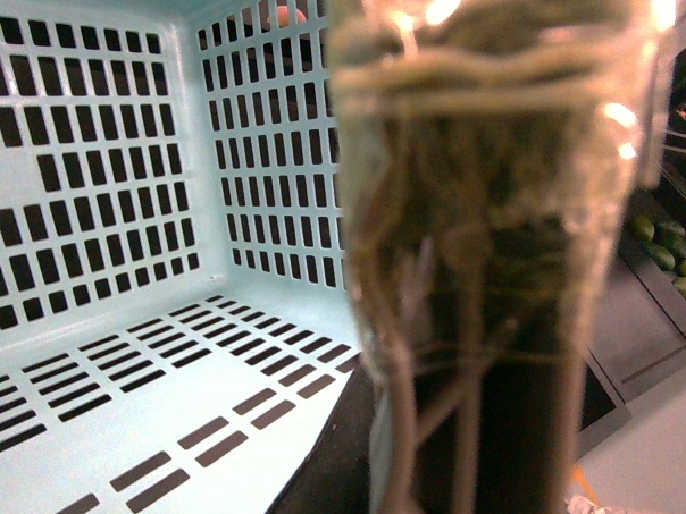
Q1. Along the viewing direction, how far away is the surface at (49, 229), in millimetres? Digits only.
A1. 275

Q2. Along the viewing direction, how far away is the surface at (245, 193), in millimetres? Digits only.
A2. 327

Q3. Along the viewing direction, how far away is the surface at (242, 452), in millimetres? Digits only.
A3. 213

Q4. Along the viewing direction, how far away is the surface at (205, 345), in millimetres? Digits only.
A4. 291

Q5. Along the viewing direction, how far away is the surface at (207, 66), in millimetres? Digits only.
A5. 318

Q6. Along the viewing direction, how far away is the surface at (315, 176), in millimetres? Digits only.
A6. 284

